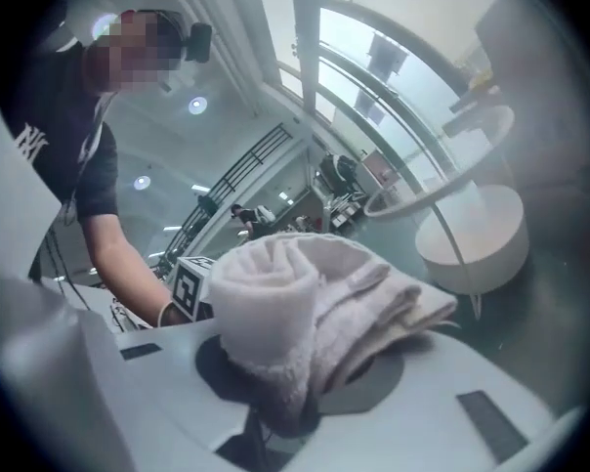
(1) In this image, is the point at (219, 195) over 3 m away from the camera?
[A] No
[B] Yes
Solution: B
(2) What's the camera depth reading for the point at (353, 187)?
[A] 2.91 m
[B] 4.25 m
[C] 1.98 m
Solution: A
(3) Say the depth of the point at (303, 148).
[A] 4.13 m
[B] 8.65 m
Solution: A
